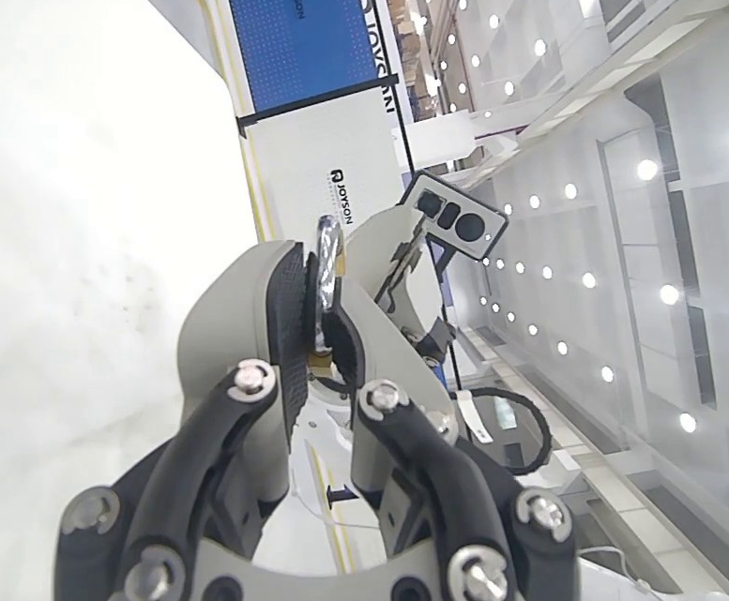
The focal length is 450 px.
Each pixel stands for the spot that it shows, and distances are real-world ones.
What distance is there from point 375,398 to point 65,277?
0.884 ft

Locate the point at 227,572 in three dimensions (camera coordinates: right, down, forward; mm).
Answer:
(-23, 46, 74)

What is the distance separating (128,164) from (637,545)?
6.681m

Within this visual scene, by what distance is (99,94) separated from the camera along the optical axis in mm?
349

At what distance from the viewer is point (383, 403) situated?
0.356 ft

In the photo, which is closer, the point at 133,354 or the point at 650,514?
the point at 133,354

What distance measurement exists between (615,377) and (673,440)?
104.3 centimetres

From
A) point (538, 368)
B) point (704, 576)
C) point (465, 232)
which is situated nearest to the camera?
point (465, 232)

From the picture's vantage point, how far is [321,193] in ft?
7.715

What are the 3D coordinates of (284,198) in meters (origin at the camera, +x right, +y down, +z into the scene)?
(-0.432, -0.555, 2.398)

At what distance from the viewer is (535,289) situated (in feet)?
25.128

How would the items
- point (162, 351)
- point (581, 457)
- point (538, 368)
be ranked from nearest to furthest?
point (162, 351) < point (581, 457) < point (538, 368)

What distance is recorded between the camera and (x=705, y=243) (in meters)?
4.749

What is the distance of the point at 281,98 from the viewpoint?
7.911 ft

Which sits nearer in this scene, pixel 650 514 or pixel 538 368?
pixel 650 514

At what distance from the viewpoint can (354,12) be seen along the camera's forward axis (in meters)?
2.287

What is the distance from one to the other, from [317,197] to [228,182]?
1.765 m

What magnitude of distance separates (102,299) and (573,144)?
7.128 meters

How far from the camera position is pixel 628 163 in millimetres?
5536

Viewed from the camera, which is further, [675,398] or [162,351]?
[675,398]

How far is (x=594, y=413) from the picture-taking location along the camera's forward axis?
6.909 meters

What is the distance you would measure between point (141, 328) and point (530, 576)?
1.168ft

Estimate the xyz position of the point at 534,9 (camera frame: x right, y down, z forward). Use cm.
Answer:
(226.5, -386.3, 591.3)
